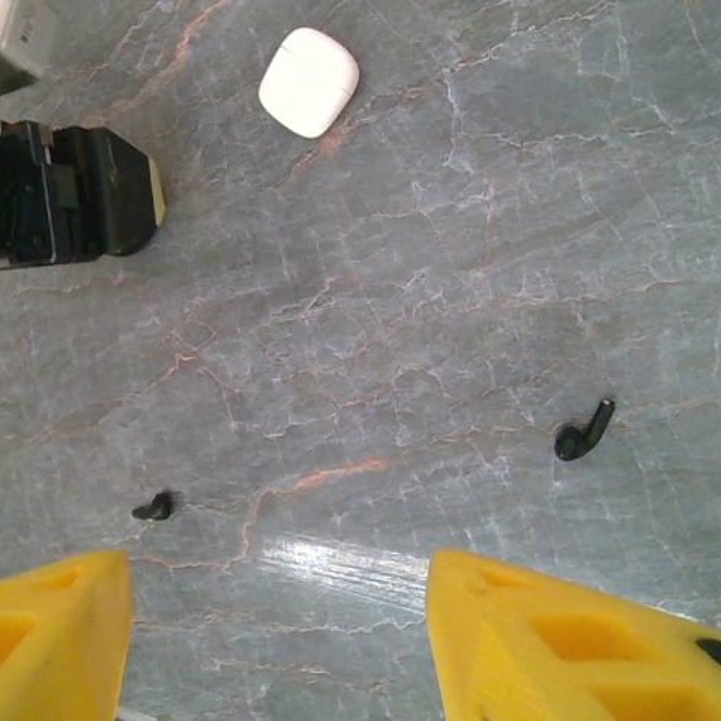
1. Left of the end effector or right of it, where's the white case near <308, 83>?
For the white case near <308, 83>, it's right.
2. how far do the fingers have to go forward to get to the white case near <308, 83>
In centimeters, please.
It's 24.7 centimeters.
